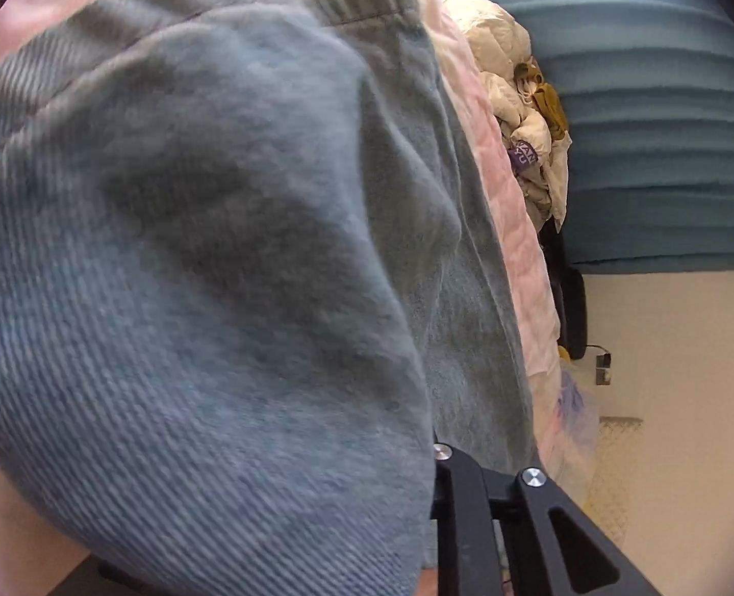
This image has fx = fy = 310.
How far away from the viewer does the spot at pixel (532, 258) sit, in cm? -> 44 centimeters
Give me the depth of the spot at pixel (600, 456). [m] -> 0.94 meters
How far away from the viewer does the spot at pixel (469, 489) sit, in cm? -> 7 centimeters
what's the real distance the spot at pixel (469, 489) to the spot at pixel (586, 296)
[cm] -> 199 centimeters
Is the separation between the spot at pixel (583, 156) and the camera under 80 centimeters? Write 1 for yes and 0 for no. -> 0
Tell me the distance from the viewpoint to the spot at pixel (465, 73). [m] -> 0.24 meters
